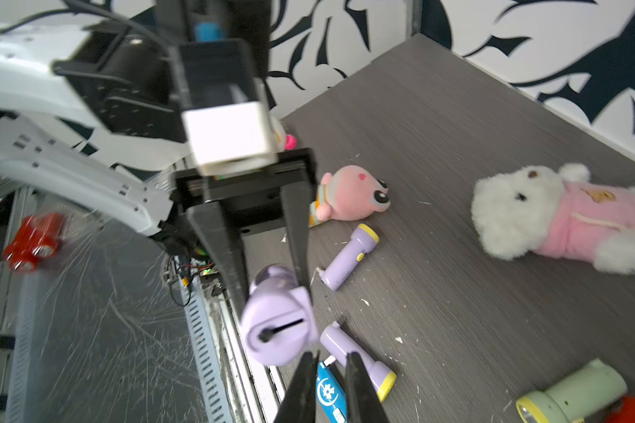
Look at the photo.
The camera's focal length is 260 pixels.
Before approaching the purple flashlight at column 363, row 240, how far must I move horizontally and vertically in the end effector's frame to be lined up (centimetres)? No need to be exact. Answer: right 4 centimetres; down 15 centimetres
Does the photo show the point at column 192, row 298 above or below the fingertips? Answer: above
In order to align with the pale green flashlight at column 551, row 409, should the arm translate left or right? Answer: right
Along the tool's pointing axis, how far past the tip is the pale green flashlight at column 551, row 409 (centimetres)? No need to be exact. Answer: around 11 centimetres
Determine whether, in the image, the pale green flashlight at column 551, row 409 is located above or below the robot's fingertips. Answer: below
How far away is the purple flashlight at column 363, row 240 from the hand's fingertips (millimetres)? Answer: around 360 millimetres
